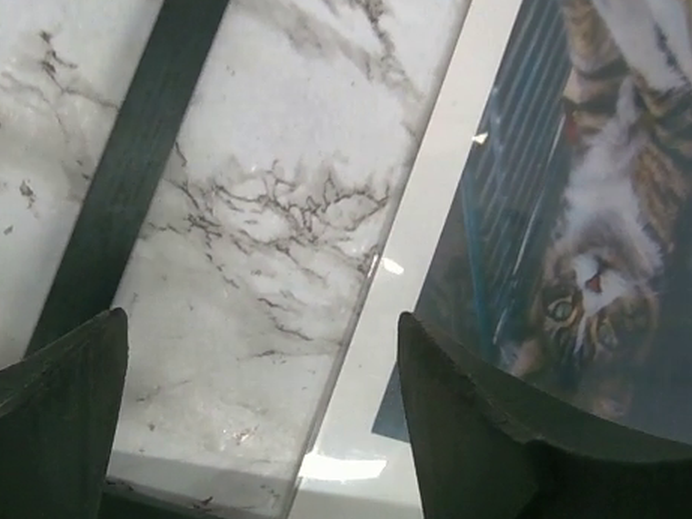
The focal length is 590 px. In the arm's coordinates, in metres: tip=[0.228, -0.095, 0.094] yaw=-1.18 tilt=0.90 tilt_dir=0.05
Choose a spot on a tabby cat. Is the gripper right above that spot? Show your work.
Tabby cat: at (638, 120)
Going straight down, the gripper lands at: (186, 292)
Gap right in the image ≈ 0.241 m
Gap up in the image ≈ 0.081 m
Image right, in the arm's axes = (cos(yaw), sin(yaw)) = (cos(-1.18), sin(-1.18)) = (0.381, -0.925)
Image up, in the arm's axes = (-sin(yaw), cos(yaw)) = (0.925, 0.381)
Move = gap right × image right + gap up × image up = 0.241 × (0.381, -0.925) + 0.081 × (0.925, 0.381) = (0.167, -0.192) m
Target = tip + move = (0.228, -0.095) + (0.167, -0.192) = (0.395, -0.287) m
Distance to move = √(0.167² + (-0.192)²) = 0.254 m
Lined up (within 0.02 m)? 0.254 ≥ 0.02, so no
